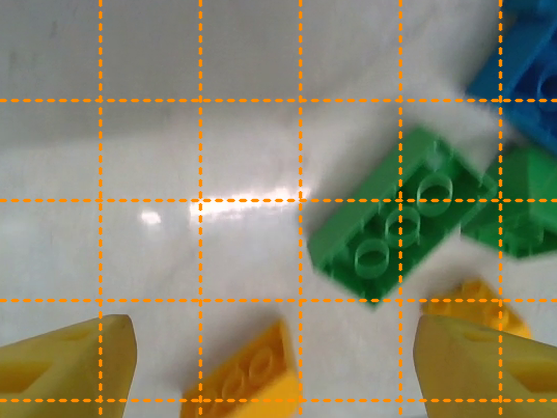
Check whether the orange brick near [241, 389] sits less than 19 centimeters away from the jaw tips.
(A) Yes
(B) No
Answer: (A) Yes
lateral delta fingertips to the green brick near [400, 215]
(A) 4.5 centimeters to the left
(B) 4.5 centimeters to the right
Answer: (B) 4.5 centimeters to the right
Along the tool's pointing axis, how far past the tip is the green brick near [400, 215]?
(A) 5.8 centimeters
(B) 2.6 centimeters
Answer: (A) 5.8 centimeters
